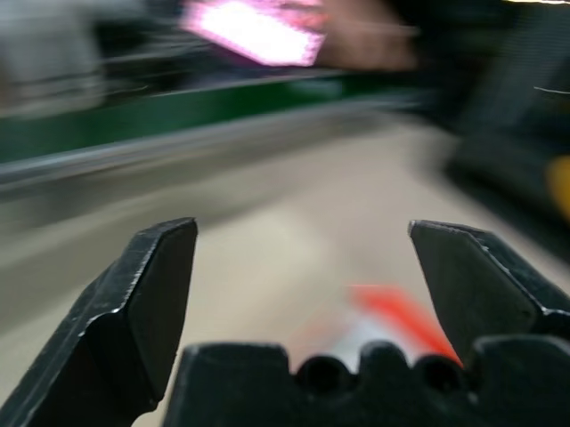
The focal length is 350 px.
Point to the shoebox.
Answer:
(402,320)

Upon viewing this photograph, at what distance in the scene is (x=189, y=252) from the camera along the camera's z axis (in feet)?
0.319

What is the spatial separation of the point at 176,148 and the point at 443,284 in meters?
0.312

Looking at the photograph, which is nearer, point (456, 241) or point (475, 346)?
point (475, 346)

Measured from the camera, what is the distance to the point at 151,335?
0.067 m

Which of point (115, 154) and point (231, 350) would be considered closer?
point (231, 350)

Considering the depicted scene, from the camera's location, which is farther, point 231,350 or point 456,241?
point 456,241

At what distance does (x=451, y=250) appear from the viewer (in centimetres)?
8.3

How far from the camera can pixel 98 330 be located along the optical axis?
58 mm

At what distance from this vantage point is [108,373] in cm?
6.1

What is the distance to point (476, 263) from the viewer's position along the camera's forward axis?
7.4 centimetres

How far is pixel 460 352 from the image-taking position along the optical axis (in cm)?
8.0

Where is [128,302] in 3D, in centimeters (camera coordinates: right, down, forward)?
(-2.6, 1.6, 6.0)

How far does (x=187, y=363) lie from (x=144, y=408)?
0.088 ft

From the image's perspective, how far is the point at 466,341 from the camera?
0.254 feet

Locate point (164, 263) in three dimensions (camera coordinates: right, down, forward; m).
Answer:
(-0.025, 0.011, 0.075)

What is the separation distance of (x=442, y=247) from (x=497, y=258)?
0.063ft

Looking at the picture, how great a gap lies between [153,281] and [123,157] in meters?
0.291
